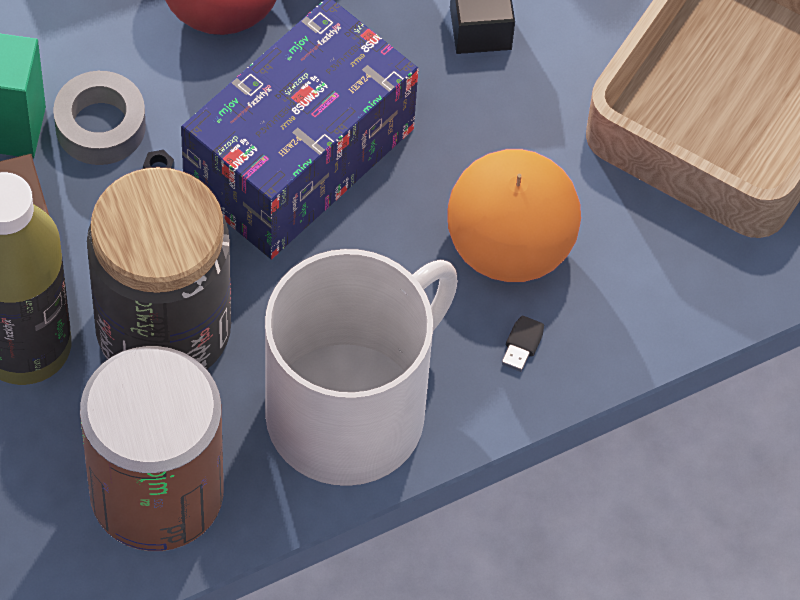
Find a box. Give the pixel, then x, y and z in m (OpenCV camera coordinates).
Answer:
(301, 125), at (-0.056, -0.099, 1.836)

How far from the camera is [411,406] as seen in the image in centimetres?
175.8

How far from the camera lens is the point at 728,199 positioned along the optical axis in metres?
1.87

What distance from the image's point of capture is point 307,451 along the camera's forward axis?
5.842 ft

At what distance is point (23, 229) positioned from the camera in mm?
1710

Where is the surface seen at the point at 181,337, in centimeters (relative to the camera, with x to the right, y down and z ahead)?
(-12.0, 2.1, 178.1)

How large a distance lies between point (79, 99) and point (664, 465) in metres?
0.76

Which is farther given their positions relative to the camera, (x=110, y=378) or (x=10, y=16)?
(x=10, y=16)

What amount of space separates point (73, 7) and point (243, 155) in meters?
0.19

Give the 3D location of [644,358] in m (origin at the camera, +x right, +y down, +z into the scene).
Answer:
(0.139, 0.033, 1.851)

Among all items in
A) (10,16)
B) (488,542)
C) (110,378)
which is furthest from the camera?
(488,542)

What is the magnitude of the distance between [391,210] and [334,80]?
90 mm

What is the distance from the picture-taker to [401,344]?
181.5cm

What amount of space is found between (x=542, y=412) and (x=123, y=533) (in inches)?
9.76

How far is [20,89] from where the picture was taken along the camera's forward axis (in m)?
1.83

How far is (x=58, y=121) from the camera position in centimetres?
189.0

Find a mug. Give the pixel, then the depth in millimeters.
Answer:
(351,348), 1843 millimeters

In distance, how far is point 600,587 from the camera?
2.46 meters
